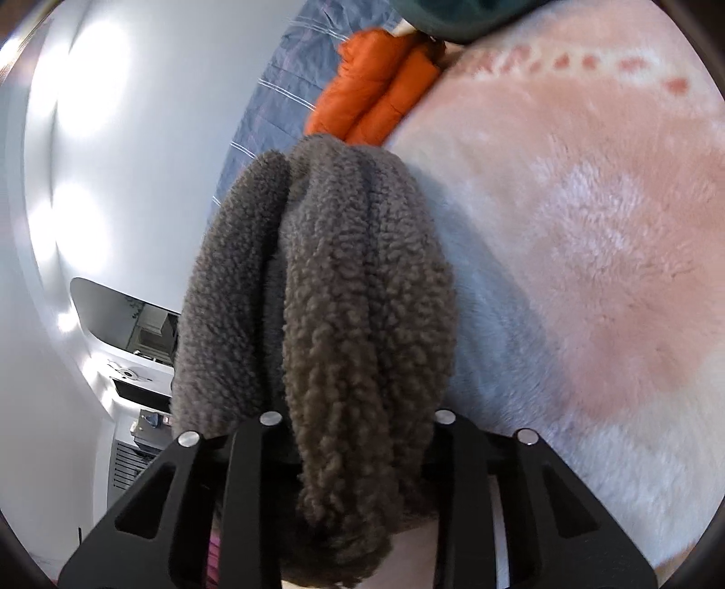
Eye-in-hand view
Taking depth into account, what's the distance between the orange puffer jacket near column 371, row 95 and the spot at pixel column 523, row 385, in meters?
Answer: It comes to 0.285m.
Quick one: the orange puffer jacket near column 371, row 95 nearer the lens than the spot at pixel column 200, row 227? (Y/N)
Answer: Y.
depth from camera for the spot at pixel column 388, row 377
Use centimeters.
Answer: I'd estimate 7.8cm.
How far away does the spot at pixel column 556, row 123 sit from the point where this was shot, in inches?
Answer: It's 3.3in away.
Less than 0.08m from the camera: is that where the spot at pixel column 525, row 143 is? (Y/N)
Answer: N.
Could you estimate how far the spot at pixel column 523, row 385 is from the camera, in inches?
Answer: 3.5in or so.
